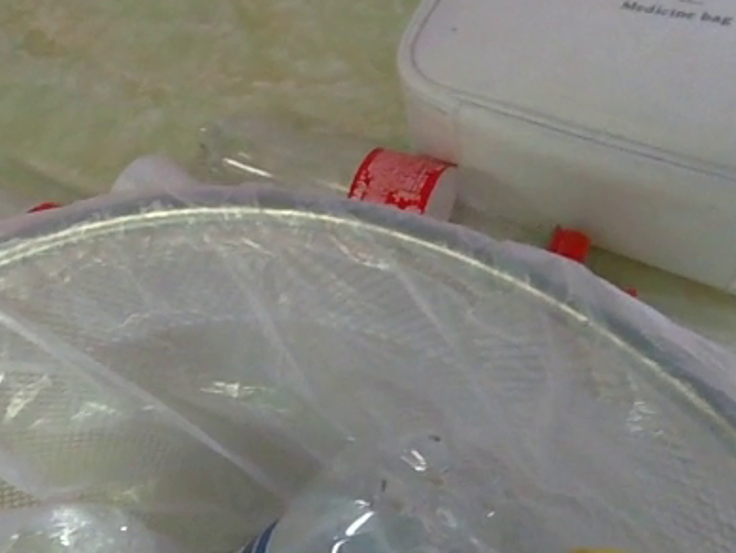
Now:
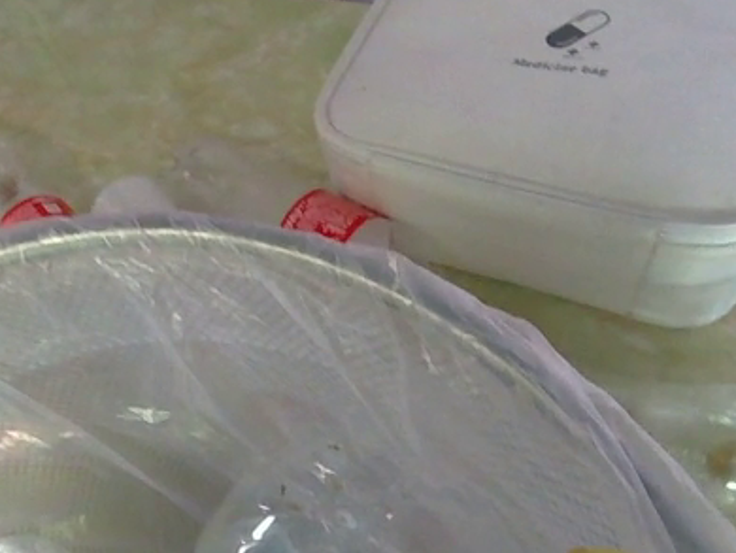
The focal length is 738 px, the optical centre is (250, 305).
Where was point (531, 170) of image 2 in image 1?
[637, 130]
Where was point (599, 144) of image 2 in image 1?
[716, 103]
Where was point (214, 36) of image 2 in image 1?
out of view
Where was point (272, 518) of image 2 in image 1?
[370, 514]
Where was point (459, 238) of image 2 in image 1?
[546, 198]
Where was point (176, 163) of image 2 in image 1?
[238, 99]
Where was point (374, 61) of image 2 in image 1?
out of view
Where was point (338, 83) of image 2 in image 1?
[425, 22]
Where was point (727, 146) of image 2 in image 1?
out of view
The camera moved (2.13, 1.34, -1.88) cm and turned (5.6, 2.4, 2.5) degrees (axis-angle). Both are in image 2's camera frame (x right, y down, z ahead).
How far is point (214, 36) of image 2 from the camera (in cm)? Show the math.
In image 1: out of view, so can't triangulate
Depth by eye ≈ 65.1 cm
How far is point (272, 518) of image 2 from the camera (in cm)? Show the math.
In image 1: (370, 514)
Lens distortion: small
Corrected for the turn = (370, 514) rotated by (-5.6, -2.4, -2.5) degrees = (353, 588)
Shift in x = 353 − 272 = 81 px
Pixels from centre = 353 − 250 = 103 px
Depth = (focal length × move right − pixels from centre × move ahead) / shift = (738 × 2.13 − 103 × (-1.88)) / 81 = (1571.94 − (-193.64)) / 81 = 1765.58 / 81 = 21.8 cm
